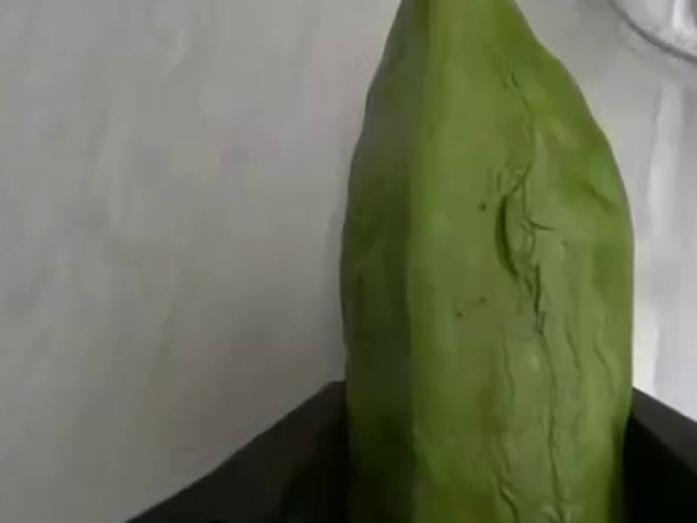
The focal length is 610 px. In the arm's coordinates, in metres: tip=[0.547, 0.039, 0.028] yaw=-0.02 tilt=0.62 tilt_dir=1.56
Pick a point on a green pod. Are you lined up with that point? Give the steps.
Green pod: at (489, 342)
Where the gripper would land if lowered vertically: (470, 409)
Error right in the image ~ 0.000 m
Error up in the image ~ 0.006 m
Image right, in the arm's axes = (cos(yaw), sin(yaw)) = (cos(-0.02), sin(-0.02)) = (1.000, -0.020)
Image up, in the arm's axes = (-sin(yaw), cos(yaw)) = (0.020, 1.000)
Move = error right * image right + error up * image up = 0.000 * (1.000, -0.020) + 0.006 * (0.020, 1.000) = (0.000, 0.006) m
Goal = tip + move = (0.547, 0.039) + (0.000, 0.006) = (0.547, 0.045) m
Length of the move = sqrt(0.000**2 + 0.006**2) = 0.006 m
Lined up (within 0.02 m)? 0.006 < 0.02, so yes
